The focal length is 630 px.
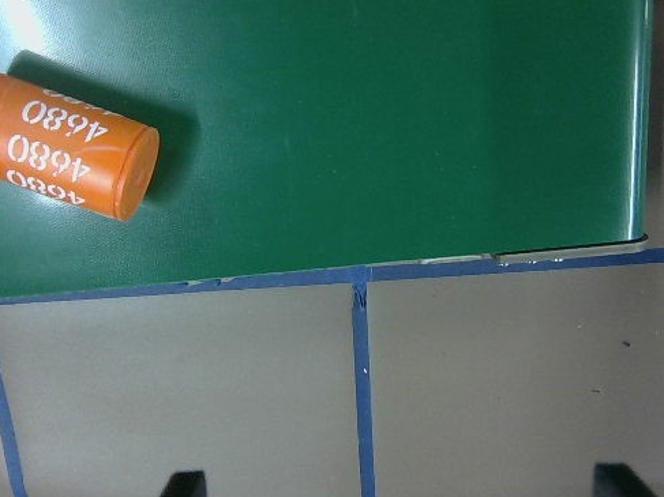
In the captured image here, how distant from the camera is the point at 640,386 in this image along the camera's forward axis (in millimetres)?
427

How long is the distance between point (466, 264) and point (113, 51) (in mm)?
237

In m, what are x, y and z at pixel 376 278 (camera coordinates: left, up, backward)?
(-0.029, -0.019, -0.404)

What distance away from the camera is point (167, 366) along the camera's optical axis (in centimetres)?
42.5

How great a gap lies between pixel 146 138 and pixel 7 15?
0.089 metres

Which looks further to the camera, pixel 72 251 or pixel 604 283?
pixel 604 283

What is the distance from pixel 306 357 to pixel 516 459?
6.62 inches

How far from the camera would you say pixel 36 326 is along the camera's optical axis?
0.416 meters

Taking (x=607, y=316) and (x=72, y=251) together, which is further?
(x=607, y=316)

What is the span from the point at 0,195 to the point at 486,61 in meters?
0.248

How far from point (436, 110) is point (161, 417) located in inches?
11.00

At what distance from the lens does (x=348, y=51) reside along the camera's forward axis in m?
0.299

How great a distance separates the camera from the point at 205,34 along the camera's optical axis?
29.9 cm

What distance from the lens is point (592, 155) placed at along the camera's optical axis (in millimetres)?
311

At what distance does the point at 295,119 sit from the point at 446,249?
10.1 cm

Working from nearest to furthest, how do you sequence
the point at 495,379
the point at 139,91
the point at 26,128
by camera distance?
1. the point at 26,128
2. the point at 139,91
3. the point at 495,379

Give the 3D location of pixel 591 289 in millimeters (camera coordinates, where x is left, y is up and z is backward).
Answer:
(-168, -26, -406)

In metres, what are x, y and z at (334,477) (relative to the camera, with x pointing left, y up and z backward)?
(-0.002, -0.163, -0.450)

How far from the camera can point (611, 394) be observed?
429 millimetres

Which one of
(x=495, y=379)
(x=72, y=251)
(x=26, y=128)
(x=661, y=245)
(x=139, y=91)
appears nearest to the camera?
(x=26, y=128)

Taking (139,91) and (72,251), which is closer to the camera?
(139,91)

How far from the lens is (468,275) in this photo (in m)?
0.404

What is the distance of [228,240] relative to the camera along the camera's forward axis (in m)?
0.325
